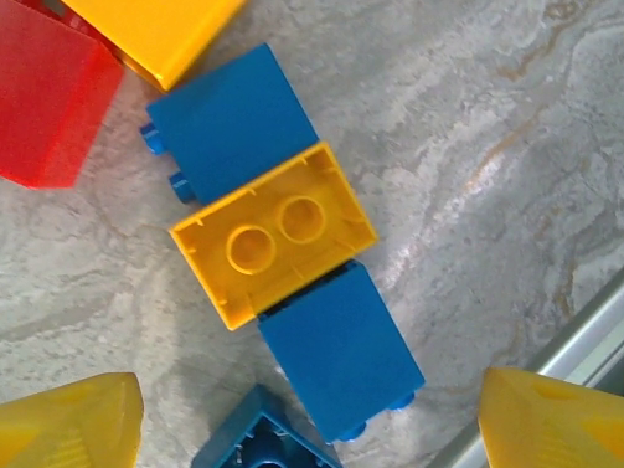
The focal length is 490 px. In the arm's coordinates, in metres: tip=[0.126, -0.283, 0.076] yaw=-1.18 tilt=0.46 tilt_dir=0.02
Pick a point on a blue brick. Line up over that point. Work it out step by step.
Blue brick: pixel (227, 127)
Spot straight below the gripper: (285, 347)
Gap right in the picture ≈ -0.015 m
Gap up in the picture ≈ 0.058 m
Picture right, in the arm's axes = (cos(yaw), sin(yaw)) = (cos(-1.18), sin(-1.18)) = (0.381, -0.925)
Picture up, in the arm's axes = (-sin(yaw), cos(yaw)) = (0.925, 0.381)
Move = gap right × picture right + gap up × picture up = -0.015 × (0.381, -0.925) + 0.058 × (0.925, 0.381) = (0.048, 0.036) m
New position = tip + move = (0.126, -0.283) + (0.048, 0.036) = (0.174, -0.247) m
Distance to move = √(0.048² + 0.036²) = 0.060 m
Already lined up (within 0.02 m)? 0.060 ≥ 0.02, so no
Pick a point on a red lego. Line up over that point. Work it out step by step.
Red lego: pixel (17, 82)
Spot straight below the gripper: (285, 347)
Gap right in the picture ≈ -0.062 m
Gap up in the picture ≈ 0.065 m
Picture right, in the arm's axes = (cos(yaw), sin(yaw)) = (cos(-1.18), sin(-1.18)) = (0.381, -0.925)
Picture up, in the arm's axes = (-sin(yaw), cos(yaw)) = (0.925, 0.381)
Move = gap right × picture right + gap up × picture up = -0.062 × (0.381, -0.925) + 0.065 × (0.925, 0.381) = (0.037, 0.082) m
New position = tip + move = (0.126, -0.283) + (0.037, 0.082) = (0.163, -0.201) m
Distance to move = √(0.037² + 0.082²) = 0.090 m
Already lined up (within 0.02 m)? 0.090 ≥ 0.02, so no
